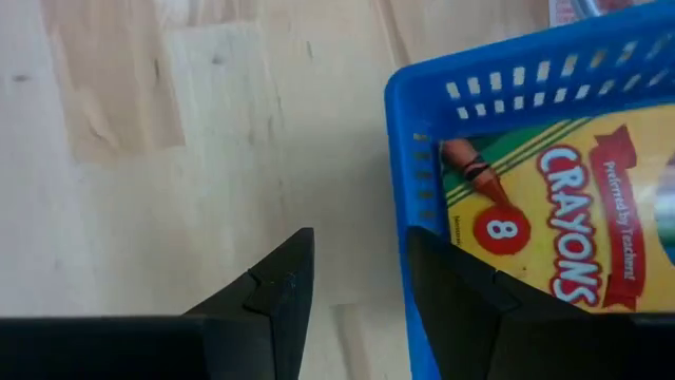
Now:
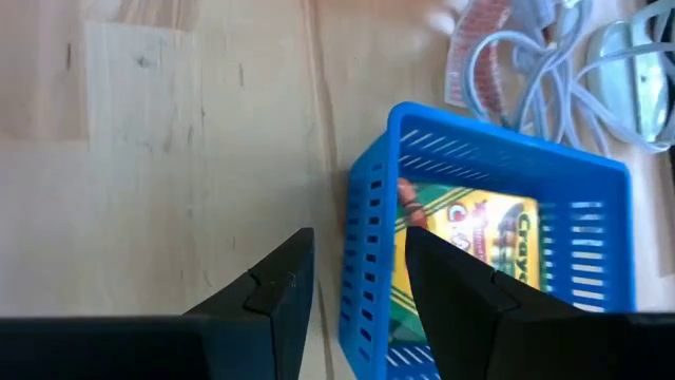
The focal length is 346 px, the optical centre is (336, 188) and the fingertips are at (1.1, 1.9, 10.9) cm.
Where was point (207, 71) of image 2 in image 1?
[276, 55]
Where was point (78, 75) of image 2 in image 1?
[167, 86]
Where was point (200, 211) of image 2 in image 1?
[291, 196]
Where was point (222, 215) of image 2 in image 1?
[311, 199]
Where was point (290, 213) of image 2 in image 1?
[376, 188]
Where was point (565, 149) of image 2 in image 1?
out of view
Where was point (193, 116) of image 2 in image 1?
[270, 103]
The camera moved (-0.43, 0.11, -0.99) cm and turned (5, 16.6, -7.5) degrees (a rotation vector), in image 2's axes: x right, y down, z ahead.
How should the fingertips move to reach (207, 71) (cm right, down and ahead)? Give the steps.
Match in image 1: (276, 55)
Lens distortion: small
With the camera's turn undone = (276, 55) rotated by (-5, -16.6, 7.5) degrees = (186, 65)
Shift in x = 186 − 207 = -21 px
Pixels from centre = 186 − 336 = -150 px
Depth = (focal length × move right − pixels from centre × move ahead) ÷ shift = (346 × (-0.43) − (-150) × (-0.99)) ÷ (-21) = (-148.78 − 148.5) ÷ (-21) = -297.28 ÷ (-21) = 14.2 cm
Right of the camera = (x − centre x) × depth ÷ focal length = (207 − 336) × 14.2 ÷ 346 = -5.3 cm
Down from the camera = (y − centre y) × depth ÷ focal length = (71 − 188) × 14.2 ÷ 346 = -4.8 cm
From the fingertips = (right, down, depth) − fingertips = (-5.3, -4.8, 14.2) − (1.1, 1.9, 10.9) = (-6.4, -6.7, 3.3) cm
Would closing now pinch that exact spot? no
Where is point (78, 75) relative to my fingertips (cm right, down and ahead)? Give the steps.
Match in image 1: (167, 86)
Lens distortion: small, but the point shifts too little to triangulate reliably
Depth by eye ≈ 13.0 cm
Right of the camera = (x − centre x) × depth ÷ focal length = (78 − 336) × 13.0 ÷ 346 = -9.7 cm
Down from the camera = (y − centre y) × depth ÷ focal length = (75 − 188) × 13.0 ÷ 346 = -4.2 cm
From the fingertips = (right, down, depth) − fingertips = (-9.7, -4.2, 13.0) − (1.1, 1.9, 10.9) = (-10.8, -6.1, 2.1) cm
Would closing now pinch that exact spot? no
